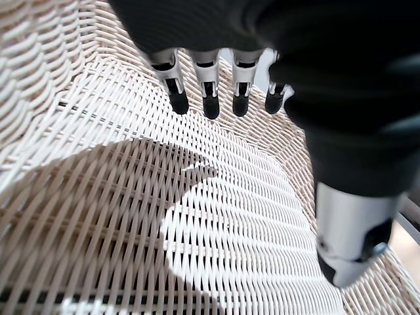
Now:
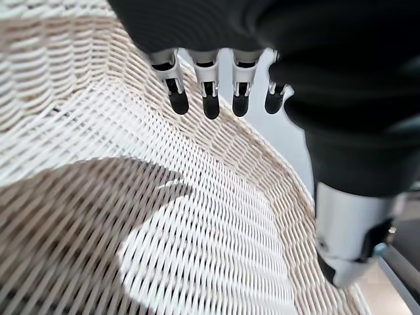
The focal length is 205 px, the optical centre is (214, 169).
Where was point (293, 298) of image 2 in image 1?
hidden
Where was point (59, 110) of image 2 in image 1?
[65, 103]
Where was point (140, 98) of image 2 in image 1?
[138, 75]
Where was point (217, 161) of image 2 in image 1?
[228, 131]
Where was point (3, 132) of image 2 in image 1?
[19, 140]
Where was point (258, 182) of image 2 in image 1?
[269, 146]
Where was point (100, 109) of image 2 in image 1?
[104, 94]
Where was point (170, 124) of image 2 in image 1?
hidden
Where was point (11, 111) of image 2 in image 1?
[20, 115]
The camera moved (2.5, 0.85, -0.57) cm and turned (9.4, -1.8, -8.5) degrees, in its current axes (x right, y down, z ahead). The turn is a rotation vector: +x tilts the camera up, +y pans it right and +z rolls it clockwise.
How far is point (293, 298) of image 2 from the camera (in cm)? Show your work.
In image 1: hidden, so can't triangulate
Estimated depth: about 20.6 cm
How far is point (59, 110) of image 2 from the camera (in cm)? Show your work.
In image 1: (65, 103)
Lens distortion: small
Corrected for the turn = (65, 103) rotated by (-9.4, 1.8, 8.5) degrees = (89, 120)
Parallax in x = 89 - 59 = 30 px
Pixels from centre = 89 - 214 = -125 px
Depth = (focal length * move right - pixels from centre * move ahead) / parallax = (205 * 2.5 - (-125) * (-0.57)) / 30 = (512.5 - 71.25) / 30 = 441.25 / 30 = 14.7 cm
